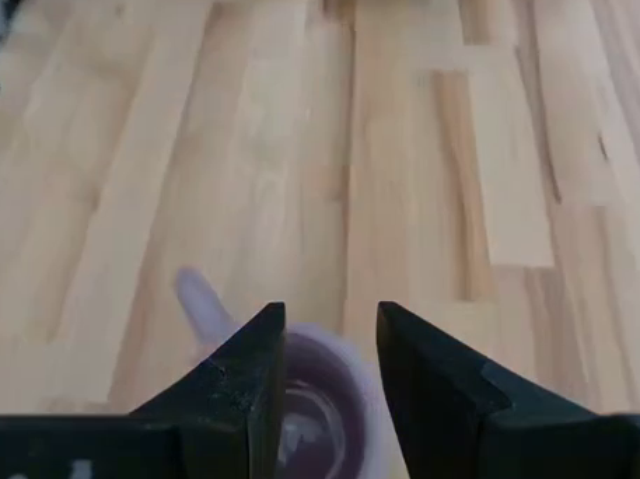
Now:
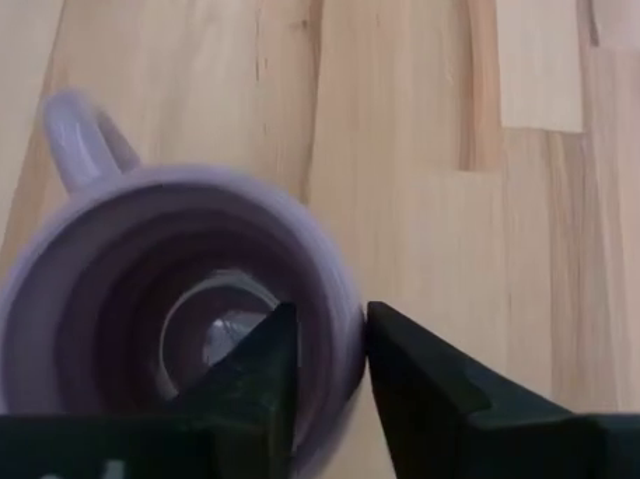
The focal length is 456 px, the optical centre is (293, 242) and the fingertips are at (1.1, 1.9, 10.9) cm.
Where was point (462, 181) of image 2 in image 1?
[463, 309]
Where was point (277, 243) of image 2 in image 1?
[325, 365]
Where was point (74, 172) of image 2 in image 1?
[205, 324]
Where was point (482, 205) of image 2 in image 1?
[480, 328]
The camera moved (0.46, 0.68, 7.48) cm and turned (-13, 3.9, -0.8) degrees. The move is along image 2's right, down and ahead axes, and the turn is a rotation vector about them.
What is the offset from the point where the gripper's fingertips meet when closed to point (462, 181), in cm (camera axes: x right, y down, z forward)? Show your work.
Same point in image 1: (463, 309)
Lens distortion: small
With the camera's turn undone = (463, 309) rotated by (13, -3.9, 0.8) degrees = (427, 207)
Disparity in x = 427 - 462 = -35 px
Pixels from centre = 427 - 293 = 134 px
Depth = (focal length * move right - pixels from centre * move ahead) / disparity = (456 * 0.46 - 134 * 7.48) / (-35) = (209.76 - 1002.32) / (-35) = -792.56 / (-35) = 22.6 cm
Right of the camera = (x - centre x) * depth / focal length = (462 - 293) * 22.6 / 456 = 8.4 cm
Down from the camera = (y - centre y) * depth / focal length = (181 - 242) * 22.6 / 456 = -3.0 cm
From the fingertips = (right, down, depth) - fingertips = (8.4, -3.0, 22.6) - (1.1, 1.9, 10.9) = (7.3, -4.9, 11.7) cm
Between the fingers? no
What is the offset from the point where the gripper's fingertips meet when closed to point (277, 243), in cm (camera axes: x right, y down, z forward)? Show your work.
Same point in image 1: (325, 365)
Lens distortion: small
With the camera's turn undone = (325, 365) rotated by (13, -3.9, 0.8) degrees = (292, 259)
Disparity in y = 259 - 243 = 16 px
Pixels from centre = 259 - 242 = 17 px
Depth = (focal length * move down - pixels from centre * move ahead) / disparity = (456 * 0.68 - 17 * 7.48) / 16 = (310.08 - 127.16) / 16 = 182.92 / 16 = 11.4 cm
Right of the camera = (x - centre x) * depth / focal length = (277 - 293) * 11.4 / 456 = -0.4 cm
Down from the camera = (y - centre y) * depth / focal length = (243 - 242) * 11.4 / 456 = 0.0 cm
From the fingertips = (right, down, depth) - fingertips = (-0.4, 0.0, 11.4) - (1.1, 1.9, 10.9) = (-1.5, -1.9, 0.5) cm
Between the fingers? maybe
